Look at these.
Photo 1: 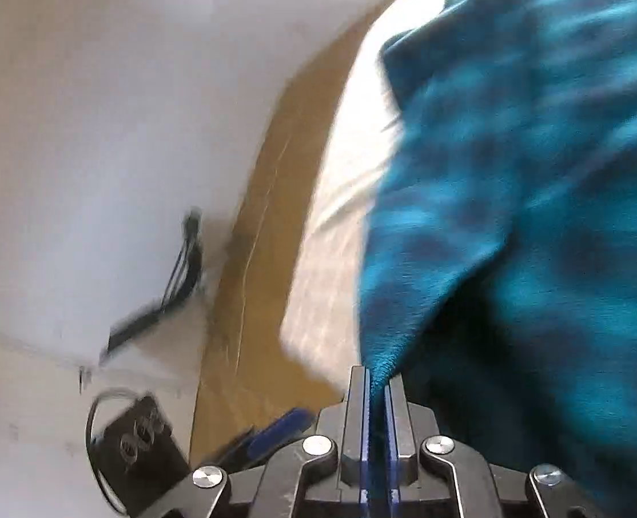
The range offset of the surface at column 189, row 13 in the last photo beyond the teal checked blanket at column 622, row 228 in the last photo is 182.4 centimeters.
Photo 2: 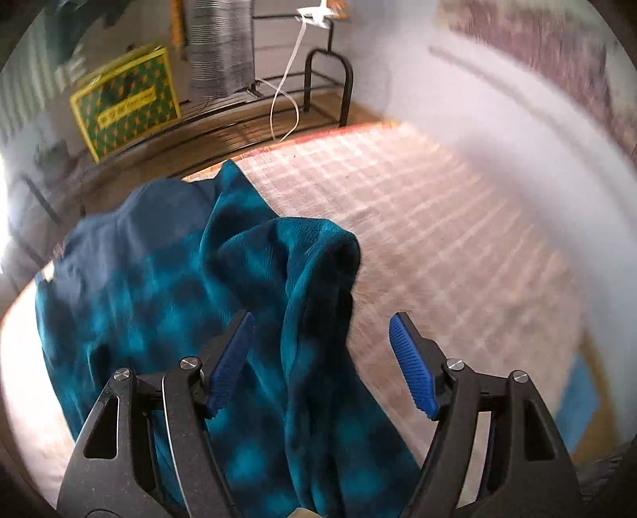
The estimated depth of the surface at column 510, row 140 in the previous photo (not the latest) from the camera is 18.7 centimeters.
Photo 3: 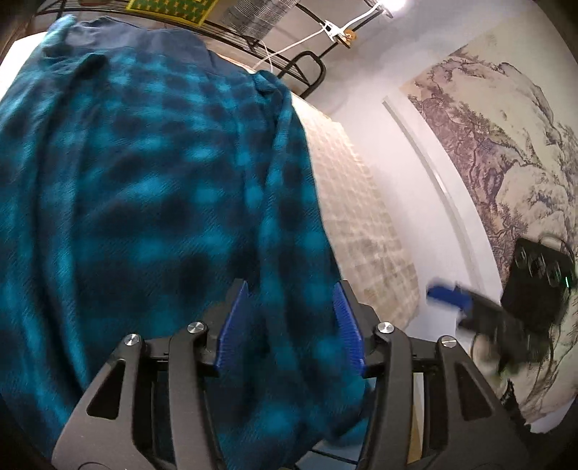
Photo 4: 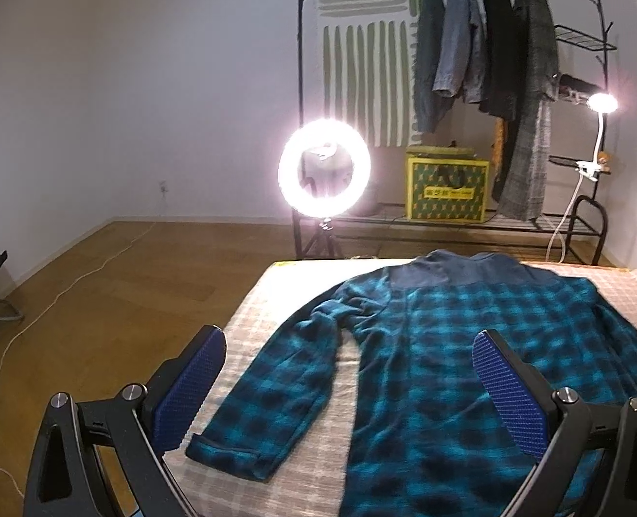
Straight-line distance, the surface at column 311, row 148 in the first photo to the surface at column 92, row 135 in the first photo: 153.4 centimeters.
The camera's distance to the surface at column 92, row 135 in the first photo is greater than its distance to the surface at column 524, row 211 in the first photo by 172.0 centimeters.
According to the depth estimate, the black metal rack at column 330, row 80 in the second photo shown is 90.1 centimeters from the camera.
